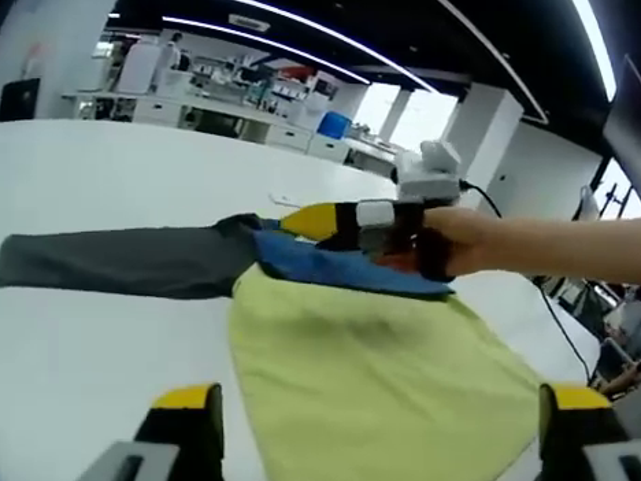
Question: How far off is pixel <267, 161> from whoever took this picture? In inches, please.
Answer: about 34.0 in

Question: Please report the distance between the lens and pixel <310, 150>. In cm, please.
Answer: about 255.4 cm

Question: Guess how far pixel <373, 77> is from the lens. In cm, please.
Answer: about 604.7 cm

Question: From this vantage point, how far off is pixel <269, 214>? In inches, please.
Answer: about 19.6 in

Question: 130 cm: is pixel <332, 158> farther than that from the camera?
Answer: yes

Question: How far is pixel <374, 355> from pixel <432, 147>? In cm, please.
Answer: about 22.9 cm

